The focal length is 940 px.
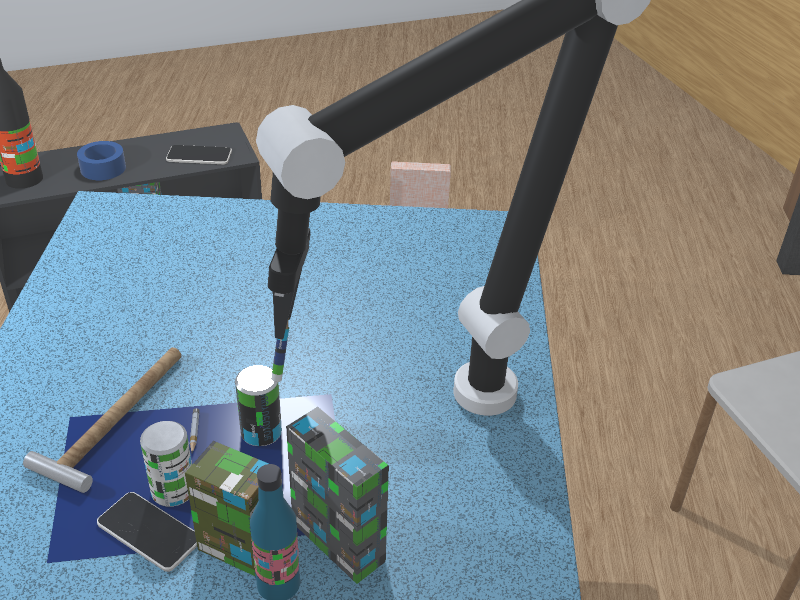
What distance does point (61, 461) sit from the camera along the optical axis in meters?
1.438

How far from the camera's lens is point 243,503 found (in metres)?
1.223

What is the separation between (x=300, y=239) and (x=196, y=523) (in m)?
0.428

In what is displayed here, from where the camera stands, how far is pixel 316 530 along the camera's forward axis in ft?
4.389

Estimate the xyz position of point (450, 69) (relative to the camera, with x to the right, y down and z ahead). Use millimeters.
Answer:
(62, -282, 1154)

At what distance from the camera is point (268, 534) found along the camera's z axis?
1.200 metres

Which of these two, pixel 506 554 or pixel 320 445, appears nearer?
pixel 320 445

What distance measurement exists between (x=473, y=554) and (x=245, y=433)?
40.6 cm

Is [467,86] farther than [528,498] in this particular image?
No

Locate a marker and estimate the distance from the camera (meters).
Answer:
(280, 357), 1.337 meters

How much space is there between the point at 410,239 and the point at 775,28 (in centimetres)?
254.3

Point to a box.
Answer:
[224,503]

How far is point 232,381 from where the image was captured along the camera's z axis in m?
1.621

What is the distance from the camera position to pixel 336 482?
1222 millimetres

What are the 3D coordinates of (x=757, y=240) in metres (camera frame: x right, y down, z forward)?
(1.318, -0.219, 3.479)

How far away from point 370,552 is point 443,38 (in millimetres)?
3898

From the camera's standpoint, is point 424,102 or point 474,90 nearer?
point 424,102

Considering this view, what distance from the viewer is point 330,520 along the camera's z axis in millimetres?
1287

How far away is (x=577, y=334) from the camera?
303.4 cm
